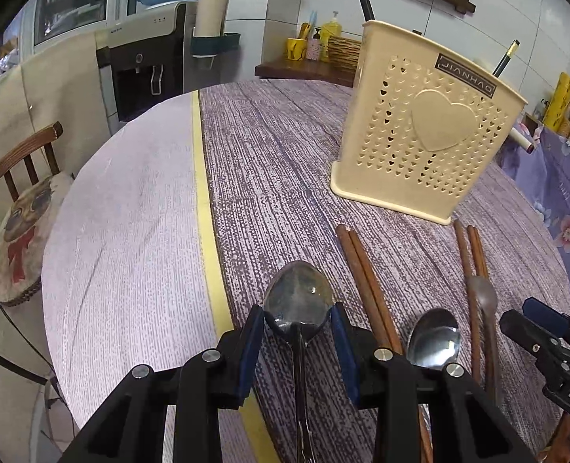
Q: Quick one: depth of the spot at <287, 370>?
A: approximately 0.113 metres
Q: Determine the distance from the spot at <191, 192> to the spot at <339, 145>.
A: approximately 0.185 metres
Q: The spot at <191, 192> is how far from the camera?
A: approximately 0.200 metres
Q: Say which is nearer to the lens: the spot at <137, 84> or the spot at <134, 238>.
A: the spot at <134, 238>
